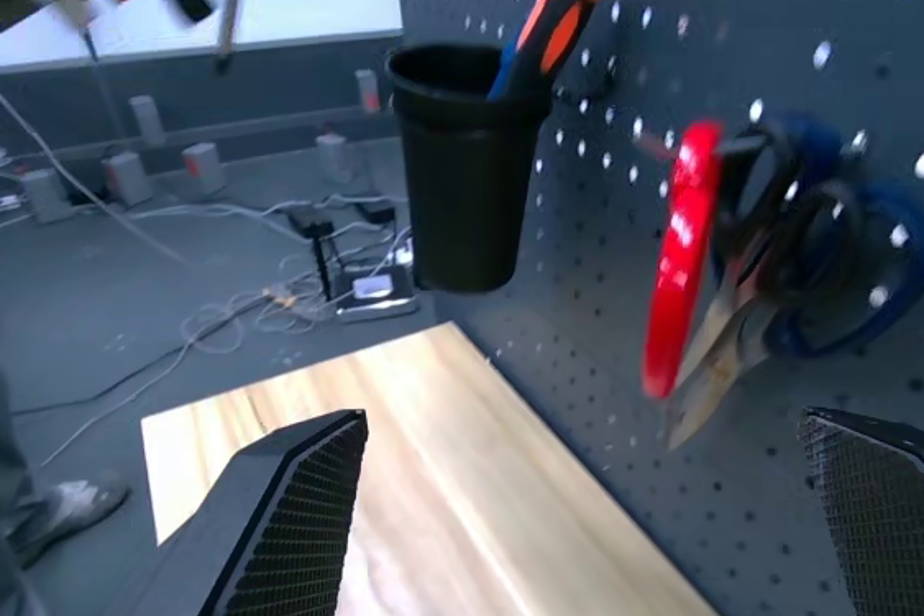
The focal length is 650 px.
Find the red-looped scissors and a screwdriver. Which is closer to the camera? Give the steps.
Red-looped scissors: at (698, 163), depth ≈ 18.8 cm
Screwdriver: at (534, 58), depth ≈ 28.5 cm
Comparison: 18.8 < 28.5
Answer: red-looped scissors
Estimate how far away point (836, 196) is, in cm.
19.2
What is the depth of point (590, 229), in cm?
37.8
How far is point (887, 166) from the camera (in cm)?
20.5
